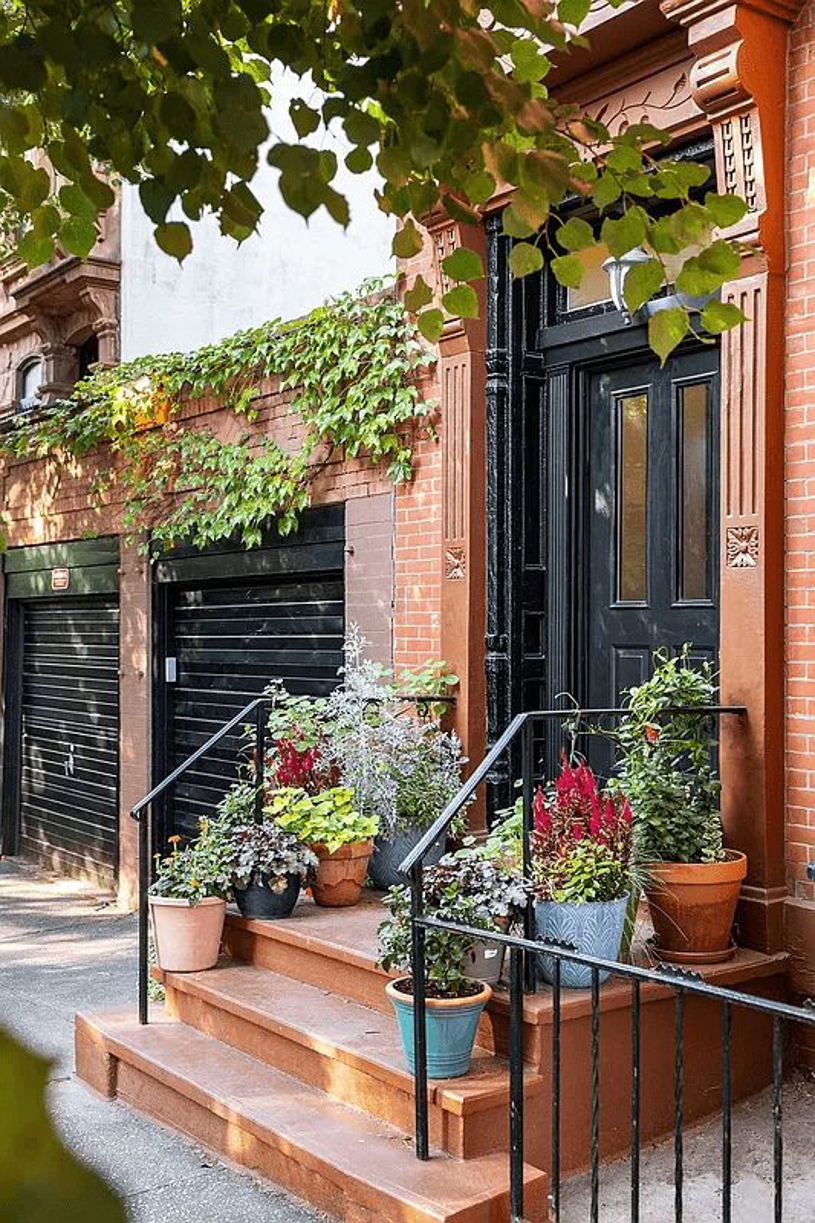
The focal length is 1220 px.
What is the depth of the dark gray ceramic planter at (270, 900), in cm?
606.6
